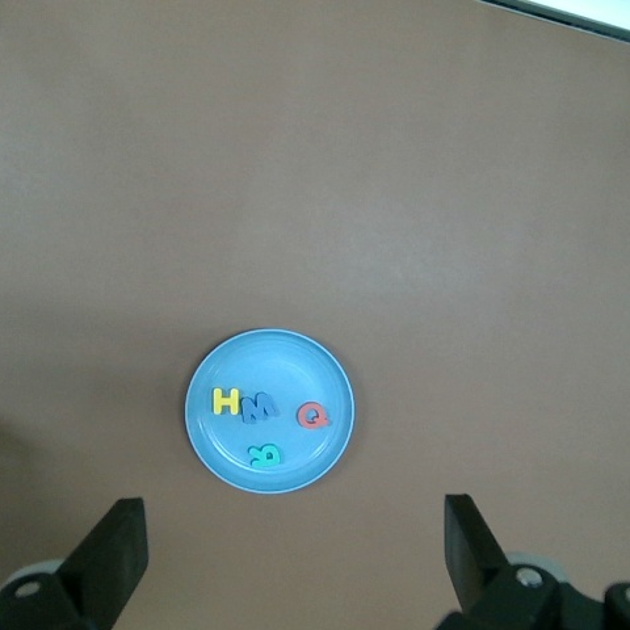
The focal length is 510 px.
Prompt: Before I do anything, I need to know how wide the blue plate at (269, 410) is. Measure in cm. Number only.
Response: 19.8

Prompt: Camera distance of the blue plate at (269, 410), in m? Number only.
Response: 0.612

